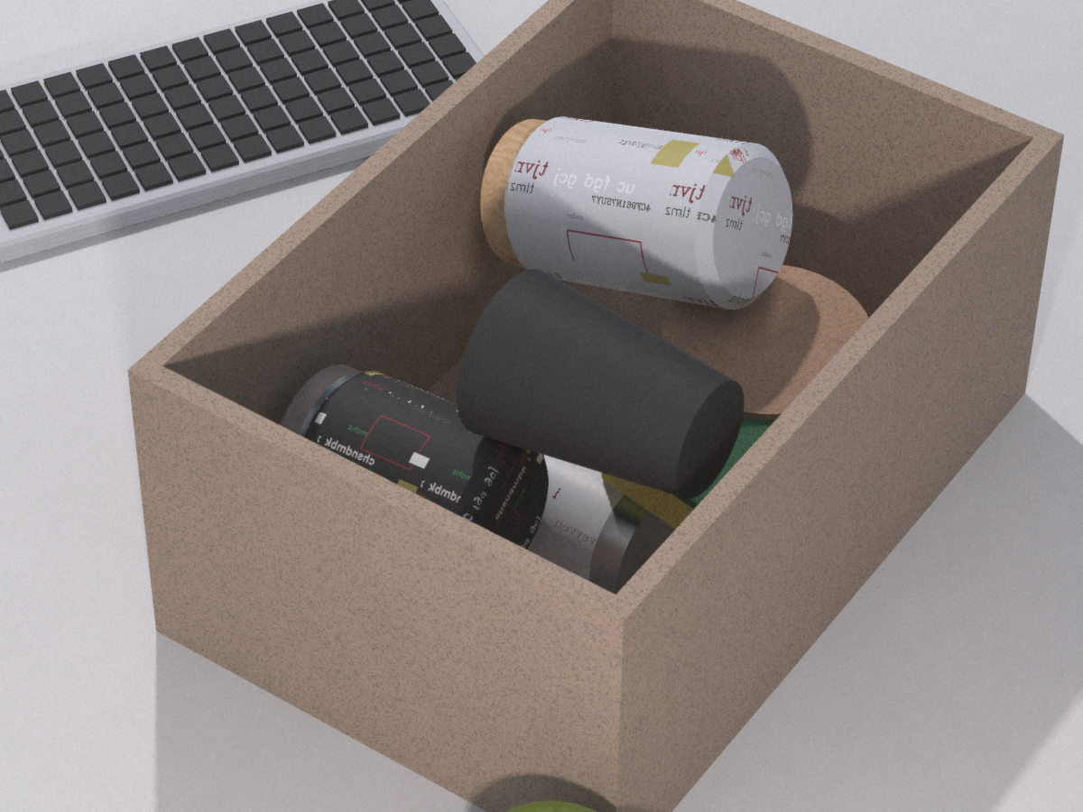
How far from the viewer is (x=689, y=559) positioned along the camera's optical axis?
1376 mm

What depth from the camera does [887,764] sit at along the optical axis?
1.51 m

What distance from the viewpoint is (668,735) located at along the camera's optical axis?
144.2 cm

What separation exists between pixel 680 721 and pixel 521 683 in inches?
3.23

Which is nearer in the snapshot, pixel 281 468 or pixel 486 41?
pixel 281 468

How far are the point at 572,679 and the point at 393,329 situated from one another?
0.957ft

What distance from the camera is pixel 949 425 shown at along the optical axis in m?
1.60

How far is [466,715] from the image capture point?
1.45 m

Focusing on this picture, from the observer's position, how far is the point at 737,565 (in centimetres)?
142.8

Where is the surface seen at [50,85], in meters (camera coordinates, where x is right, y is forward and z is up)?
(-0.273, 1.833, 0.178)

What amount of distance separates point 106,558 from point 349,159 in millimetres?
316

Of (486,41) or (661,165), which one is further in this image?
(486,41)

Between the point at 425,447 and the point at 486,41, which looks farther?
the point at 486,41

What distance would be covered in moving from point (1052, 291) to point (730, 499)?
41.1 cm

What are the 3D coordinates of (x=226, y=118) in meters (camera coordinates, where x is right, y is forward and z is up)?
(-0.173, 1.816, 0.158)

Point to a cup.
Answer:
(595, 390)

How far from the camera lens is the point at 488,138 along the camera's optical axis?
162.2cm

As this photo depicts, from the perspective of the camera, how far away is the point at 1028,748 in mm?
1515

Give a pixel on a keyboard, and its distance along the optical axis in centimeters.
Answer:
(217, 115), 181.5 centimeters
